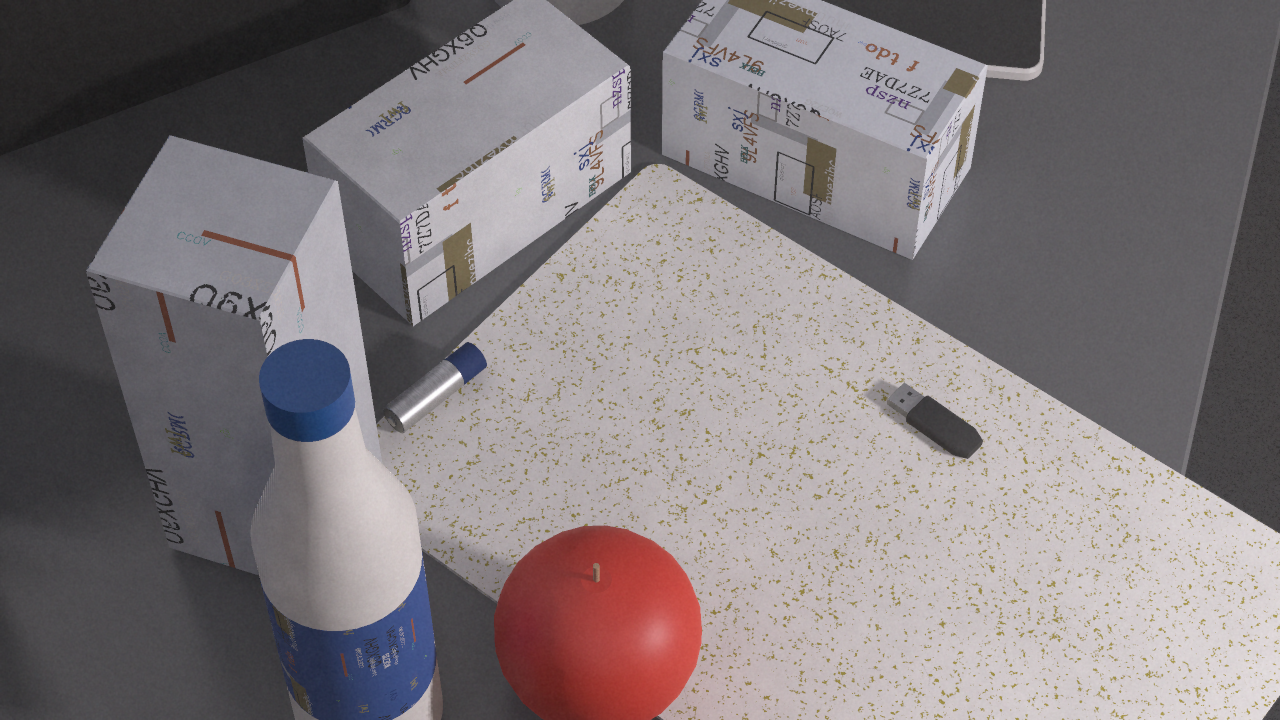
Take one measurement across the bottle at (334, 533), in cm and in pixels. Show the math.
Actual size: about 5.9 cm
Edge pixels: (252, 546), (417, 522)
Apparent size = sqrt((417 - 252)^2 + (546 - 522)^2) = 167 px
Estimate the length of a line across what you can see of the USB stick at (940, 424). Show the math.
Actual size: about 4.5 cm
Edge pixels: (894, 392), (976, 450)
Apparent size = sqrt((976 - 894)^2 + (450 - 392)^2) = 100 px
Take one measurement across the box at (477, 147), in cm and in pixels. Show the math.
Actual size: about 9.9 cm
Edge pixels: (420, 60), (536, 238)
Apparent size = sqrt((536 - 420)^2 + (238 - 60)^2) = 212 px
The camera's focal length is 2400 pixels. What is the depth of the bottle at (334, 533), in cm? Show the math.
Distance from the camera = focal length * actual size / apparent size = 2400 * 5.9 / 167 = 84.8 cm
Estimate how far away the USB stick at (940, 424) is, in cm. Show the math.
Distance from the camera = focal length * actual size / apparent size = 2400 * 4.5 / 100 = 108.0 cm
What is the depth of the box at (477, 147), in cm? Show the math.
Distance from the camera = focal length * actual size / apparent size = 2400 * 9.9 / 212 = 112.1 cm
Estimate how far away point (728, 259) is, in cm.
111.1
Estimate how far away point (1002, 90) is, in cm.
117.6
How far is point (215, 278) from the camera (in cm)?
86.3
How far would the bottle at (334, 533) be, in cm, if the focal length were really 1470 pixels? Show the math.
Distance from the camera = focal length * actual size / apparent size = 1470 * 5.9 / 167 = 51.9 cm
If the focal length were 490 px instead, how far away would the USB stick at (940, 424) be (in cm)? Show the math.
Distance from the camera = focal length * actual size / apparent size = 490 * 4.5 / 100 = 22.1 cm
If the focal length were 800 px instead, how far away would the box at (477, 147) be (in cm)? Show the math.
Distance from the camera = focal length * actual size / apparent size = 800 * 9.9 / 212 = 37.4 cm
